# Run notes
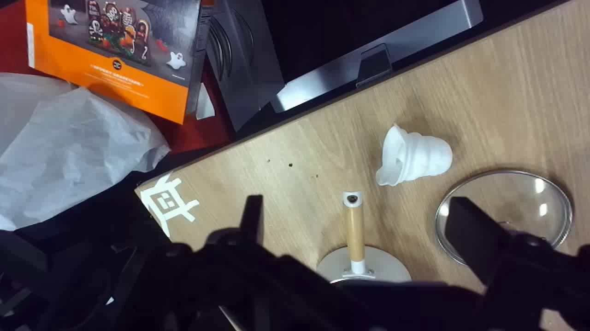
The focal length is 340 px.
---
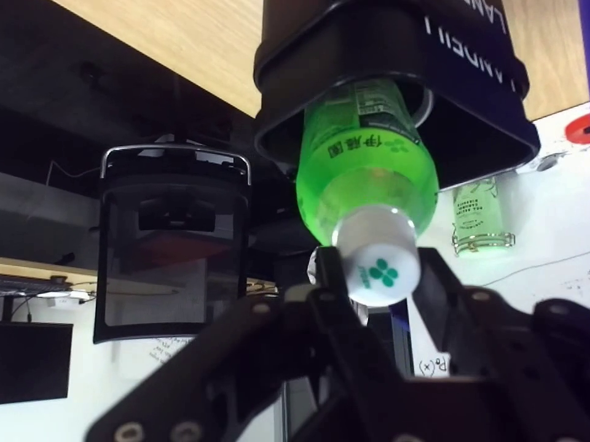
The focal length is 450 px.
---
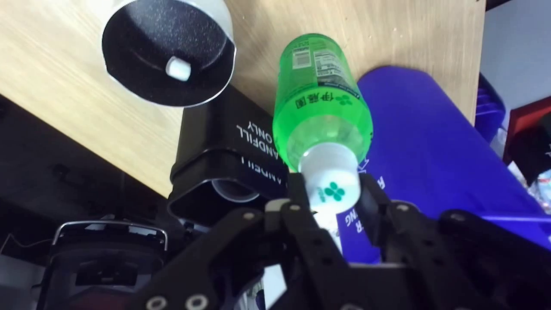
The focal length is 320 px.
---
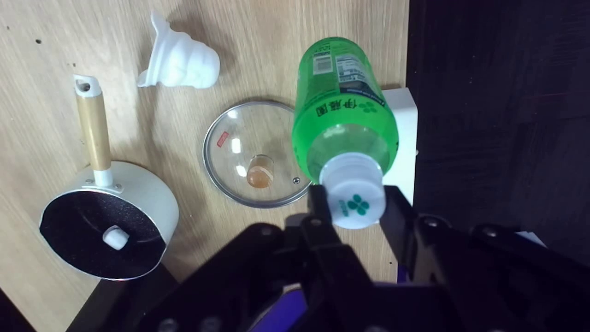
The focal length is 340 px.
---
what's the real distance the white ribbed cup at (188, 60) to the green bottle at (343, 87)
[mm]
243 mm or so.

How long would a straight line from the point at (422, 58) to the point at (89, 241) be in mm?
roughly 1132 mm

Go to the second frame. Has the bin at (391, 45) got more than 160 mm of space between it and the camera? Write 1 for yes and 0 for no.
1

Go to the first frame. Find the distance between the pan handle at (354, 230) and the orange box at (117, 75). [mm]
Just about 598 mm.

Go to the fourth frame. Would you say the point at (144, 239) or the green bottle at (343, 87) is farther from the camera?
It's the point at (144, 239).

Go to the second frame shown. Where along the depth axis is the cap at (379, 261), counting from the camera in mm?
Estimated at 154 mm.

